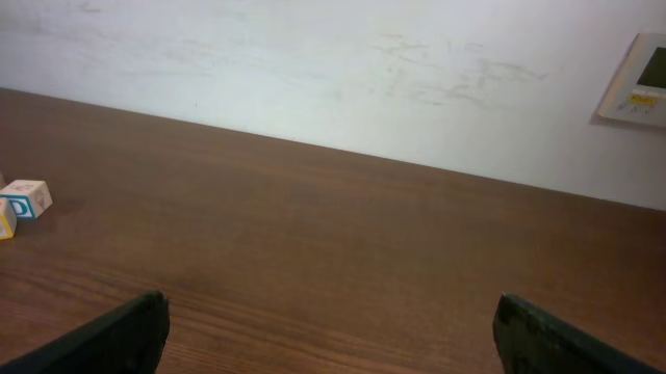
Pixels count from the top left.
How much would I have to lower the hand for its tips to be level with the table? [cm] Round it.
17

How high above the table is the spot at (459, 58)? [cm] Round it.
19

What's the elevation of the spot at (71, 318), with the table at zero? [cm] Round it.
0

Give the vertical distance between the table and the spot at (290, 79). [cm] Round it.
11

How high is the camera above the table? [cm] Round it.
25

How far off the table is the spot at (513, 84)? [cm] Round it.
17

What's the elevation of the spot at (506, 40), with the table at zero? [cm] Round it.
23

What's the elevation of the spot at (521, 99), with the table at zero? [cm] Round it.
15

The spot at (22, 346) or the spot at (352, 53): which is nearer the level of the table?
spot at (22, 346)

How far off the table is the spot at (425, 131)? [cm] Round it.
6

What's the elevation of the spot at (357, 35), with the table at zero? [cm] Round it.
20

